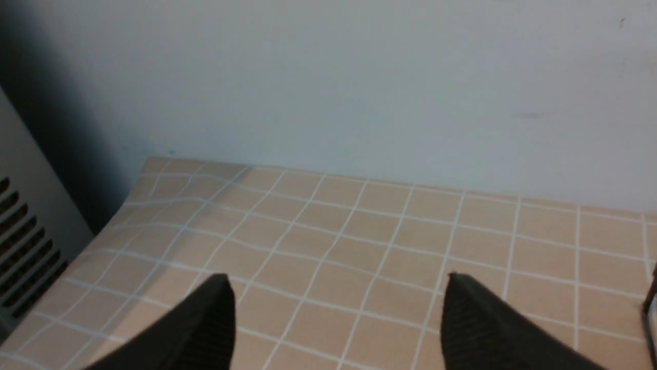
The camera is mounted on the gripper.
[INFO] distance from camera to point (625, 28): 33.7 cm
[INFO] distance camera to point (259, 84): 47.1 cm
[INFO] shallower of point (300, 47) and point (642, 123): point (642, 123)
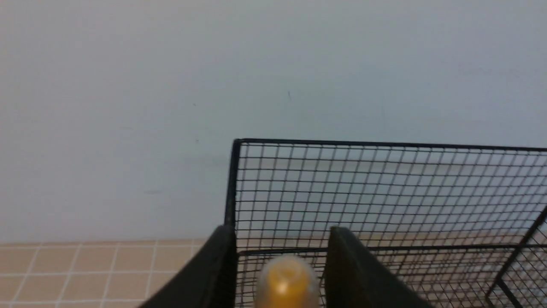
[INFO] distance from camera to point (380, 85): 45.7 cm
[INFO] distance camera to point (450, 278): 55.3 cm
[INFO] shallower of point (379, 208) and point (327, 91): point (327, 91)
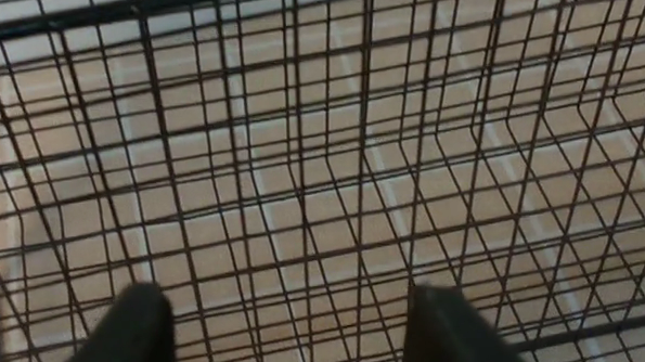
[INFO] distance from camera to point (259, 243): 38.2 cm
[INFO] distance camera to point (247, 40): 45.9 cm
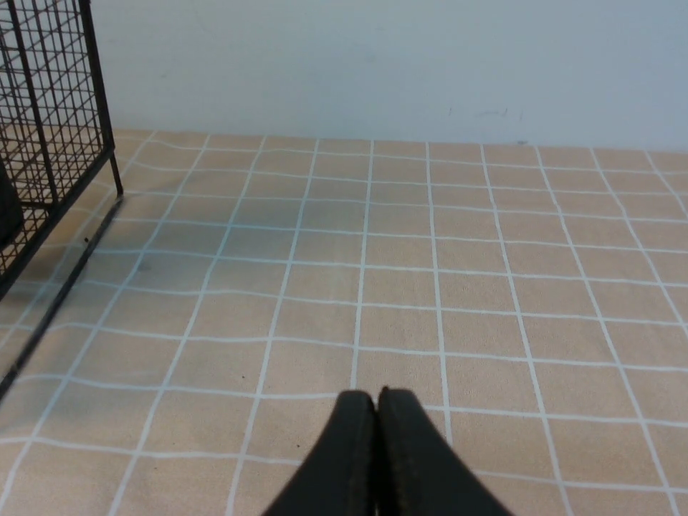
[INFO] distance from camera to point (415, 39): 54.1 cm
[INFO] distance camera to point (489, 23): 53.0 cm
